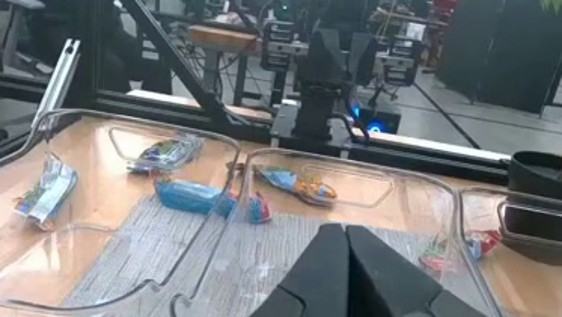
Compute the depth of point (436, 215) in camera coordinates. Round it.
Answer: 61 centimetres
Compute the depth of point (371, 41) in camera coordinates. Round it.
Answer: 57 centimetres
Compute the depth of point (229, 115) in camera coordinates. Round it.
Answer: 76 centimetres
